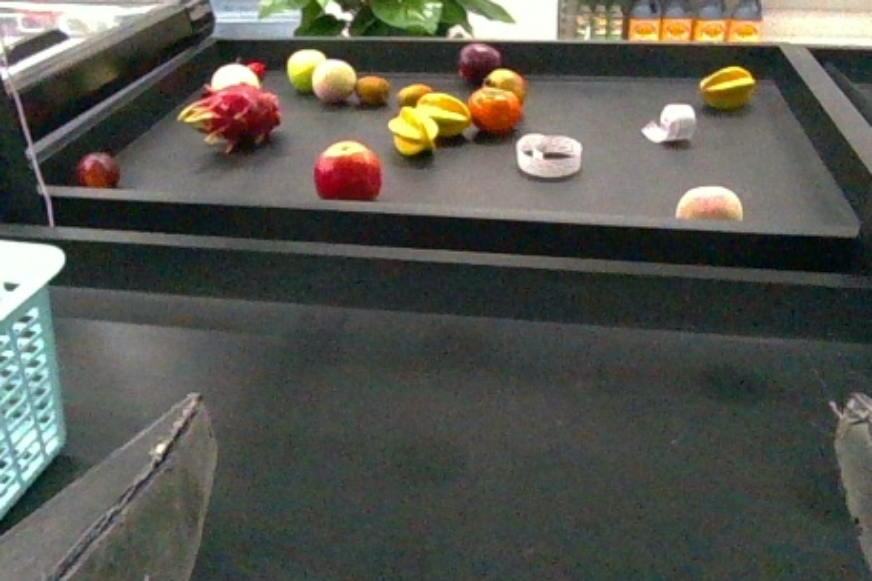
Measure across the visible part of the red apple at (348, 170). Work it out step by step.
True size ≈ 8.8 cm
Edges: (315, 170), (379, 170)
Apparent size = 379 - 315 = 64 px
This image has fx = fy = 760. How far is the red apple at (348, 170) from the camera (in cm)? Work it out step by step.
Depth = focal length × true size / apparent size = 760 × 8.8 / 64 = 104.5 cm
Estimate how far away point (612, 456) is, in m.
0.66
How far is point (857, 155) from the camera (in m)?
1.03
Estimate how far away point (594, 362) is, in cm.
76.1
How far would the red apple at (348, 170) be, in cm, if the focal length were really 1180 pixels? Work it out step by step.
Depth = focal length × true size / apparent size = 1180 × 8.8 / 64 = 162.2 cm
